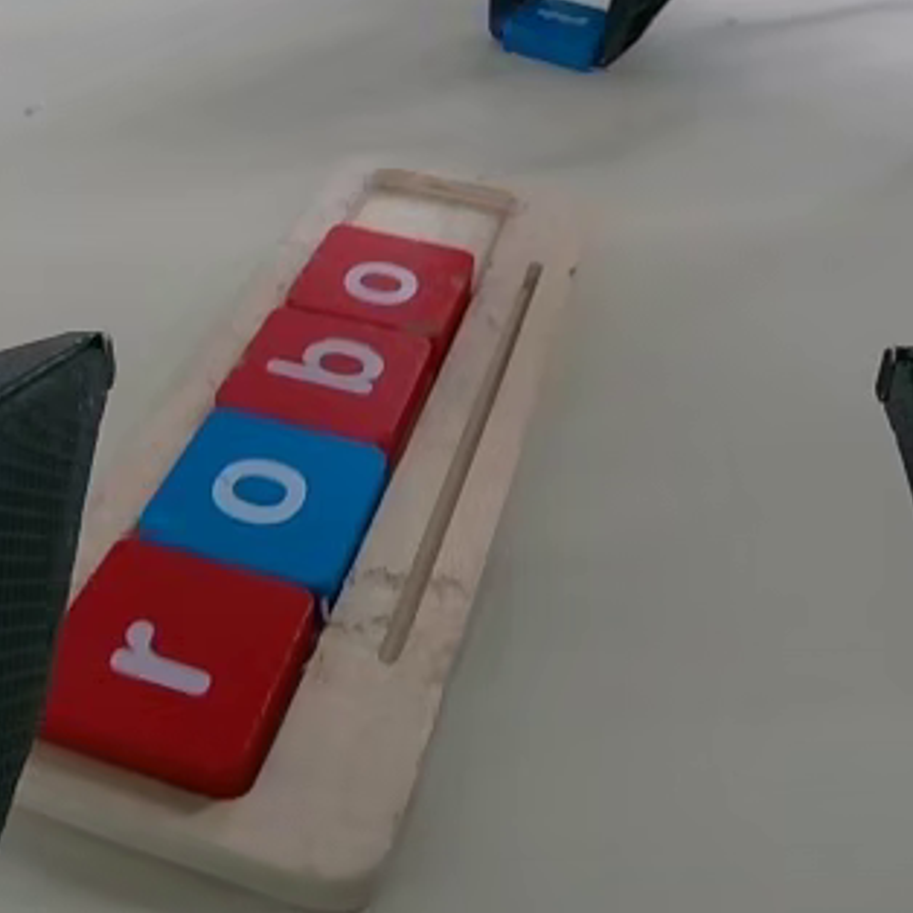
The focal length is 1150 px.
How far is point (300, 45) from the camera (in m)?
0.34
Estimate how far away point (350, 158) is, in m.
0.29
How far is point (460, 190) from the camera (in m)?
0.26
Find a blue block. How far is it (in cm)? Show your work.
Location: (274, 498)
Opposite edges: (175, 464), (365, 529)
Apparent size = √((365 - 175)² + (529 - 464)²) = 201 px
Real size ≈ 3.2 cm
Depth = focal length × real size / apparent size = 1150 × 3.2 / 201 = 18.3 cm
